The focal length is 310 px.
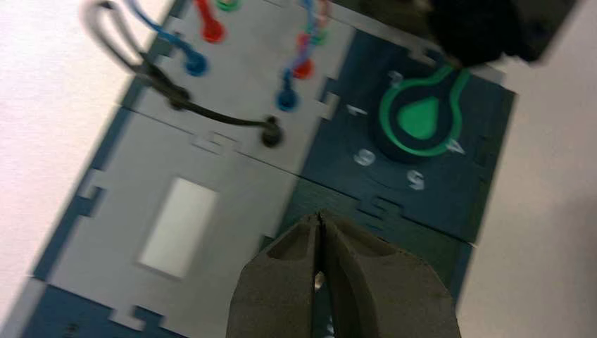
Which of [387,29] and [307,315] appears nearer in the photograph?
[307,315]

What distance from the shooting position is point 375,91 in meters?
0.18

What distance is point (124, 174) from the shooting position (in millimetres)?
165

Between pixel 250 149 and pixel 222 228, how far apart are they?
0.05 m

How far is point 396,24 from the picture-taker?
0.19m

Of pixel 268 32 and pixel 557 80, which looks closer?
pixel 268 32

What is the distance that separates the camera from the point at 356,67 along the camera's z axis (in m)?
0.18

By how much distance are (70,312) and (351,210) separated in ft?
0.51

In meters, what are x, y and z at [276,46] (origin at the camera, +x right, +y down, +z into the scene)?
(-0.013, -0.074, 0.182)

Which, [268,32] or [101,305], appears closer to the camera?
[101,305]

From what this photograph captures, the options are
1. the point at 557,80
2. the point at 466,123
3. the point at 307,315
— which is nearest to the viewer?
the point at 307,315

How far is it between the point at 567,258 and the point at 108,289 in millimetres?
350

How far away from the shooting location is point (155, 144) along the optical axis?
16.9cm

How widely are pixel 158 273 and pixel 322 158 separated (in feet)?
0.35

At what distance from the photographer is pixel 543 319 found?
0.25m

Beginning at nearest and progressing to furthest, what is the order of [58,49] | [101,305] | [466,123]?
1. [101,305]
2. [466,123]
3. [58,49]

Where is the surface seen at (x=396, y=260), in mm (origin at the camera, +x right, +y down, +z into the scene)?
(28, 25, 85)

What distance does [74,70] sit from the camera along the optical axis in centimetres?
26.0

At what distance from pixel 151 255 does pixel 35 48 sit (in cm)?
23.4

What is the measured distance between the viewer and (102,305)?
0.507 ft

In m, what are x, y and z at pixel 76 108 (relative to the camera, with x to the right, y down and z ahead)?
(-0.187, -0.053, 0.255)

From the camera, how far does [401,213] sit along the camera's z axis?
0.567 ft

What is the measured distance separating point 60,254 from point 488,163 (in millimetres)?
242
